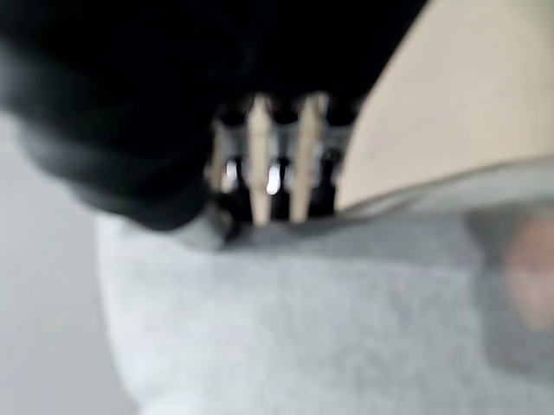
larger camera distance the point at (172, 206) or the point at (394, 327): the point at (394, 327)
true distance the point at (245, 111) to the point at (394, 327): 9.5 cm
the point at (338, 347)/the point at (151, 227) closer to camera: the point at (151, 227)
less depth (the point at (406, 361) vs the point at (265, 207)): the point at (406, 361)
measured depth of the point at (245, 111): 10.4 cm
